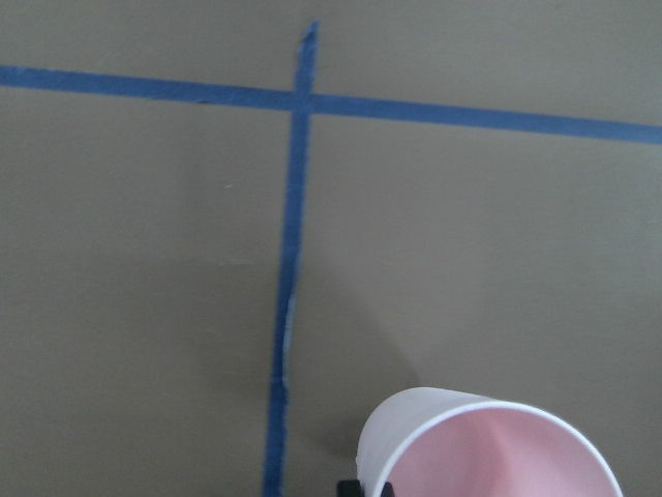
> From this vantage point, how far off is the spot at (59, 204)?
8.9 inches
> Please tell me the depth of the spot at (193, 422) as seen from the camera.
9.0 inches
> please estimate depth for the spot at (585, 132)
10.2 inches
